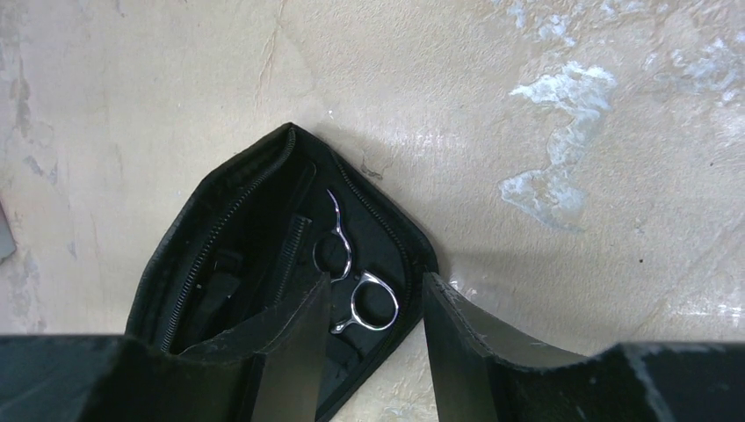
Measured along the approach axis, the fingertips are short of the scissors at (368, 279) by 1.9 cm.
